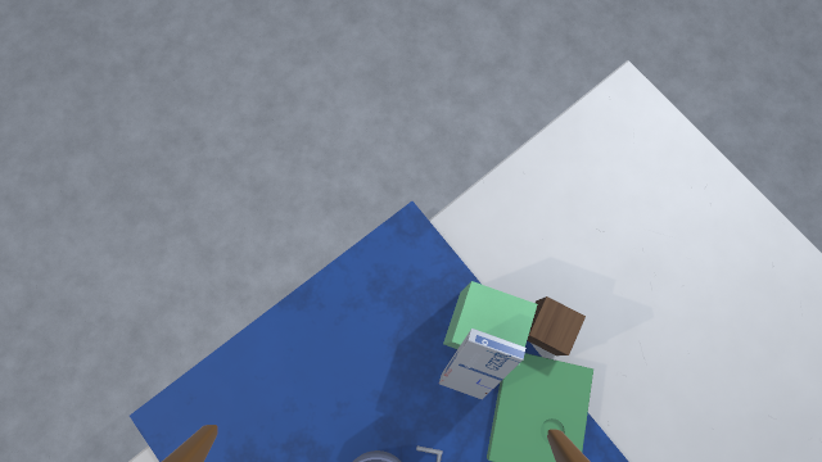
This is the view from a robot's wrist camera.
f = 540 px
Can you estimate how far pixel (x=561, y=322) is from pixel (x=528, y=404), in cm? 8.0
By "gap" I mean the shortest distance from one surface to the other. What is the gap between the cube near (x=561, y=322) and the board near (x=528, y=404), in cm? 0.5
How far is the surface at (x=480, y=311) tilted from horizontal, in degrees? 0
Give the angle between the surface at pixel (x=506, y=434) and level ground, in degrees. 0
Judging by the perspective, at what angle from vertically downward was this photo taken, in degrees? 14
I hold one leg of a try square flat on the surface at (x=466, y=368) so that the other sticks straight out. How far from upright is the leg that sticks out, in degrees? 72
